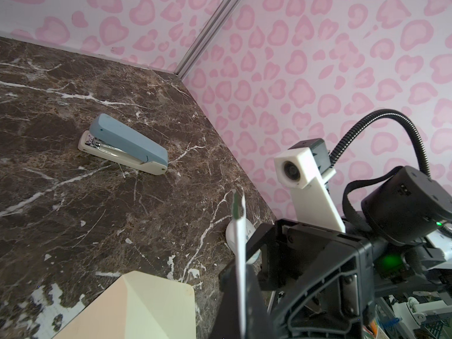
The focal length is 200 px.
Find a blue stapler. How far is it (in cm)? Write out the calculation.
Pixel: (110, 140)
Edge pixels: (120, 163), (132, 128)
Size in pixels = √((132 − 120)² + (163 − 128)²) = 37 px
True size ≈ 6.8 cm
Depth = focal length × true size ÷ size in pixels = 200 × 6.8 ÷ 37 = 36.8 cm
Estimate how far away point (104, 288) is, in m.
0.265
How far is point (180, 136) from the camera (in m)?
0.564
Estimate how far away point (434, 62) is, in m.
0.534
